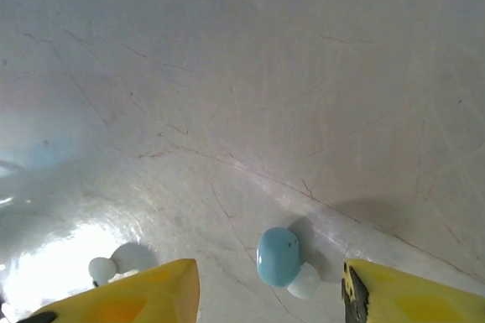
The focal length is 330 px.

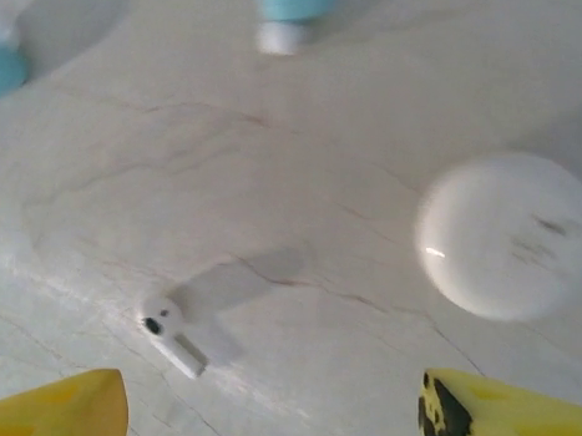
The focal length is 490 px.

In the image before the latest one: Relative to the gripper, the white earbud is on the left.
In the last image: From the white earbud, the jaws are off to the right as seen in the photo.
